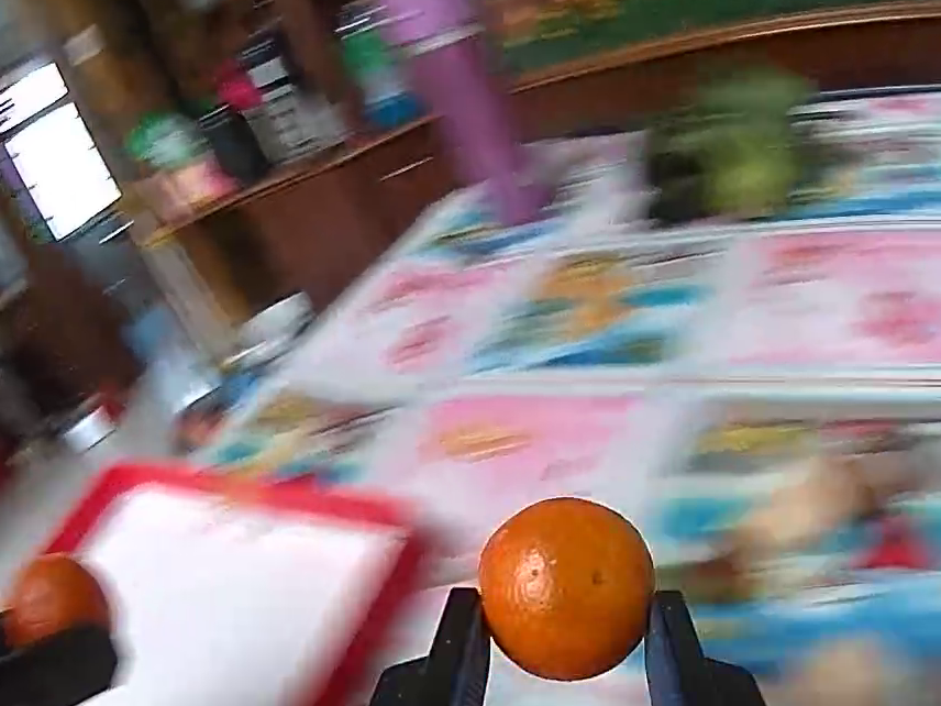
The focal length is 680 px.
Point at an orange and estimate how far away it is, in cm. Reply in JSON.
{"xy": [564, 574], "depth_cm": 11.3}
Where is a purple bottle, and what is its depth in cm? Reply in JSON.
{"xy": [430, 23], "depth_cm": 42.6}
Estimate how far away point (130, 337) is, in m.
3.18
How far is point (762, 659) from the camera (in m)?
0.19
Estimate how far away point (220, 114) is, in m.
1.43
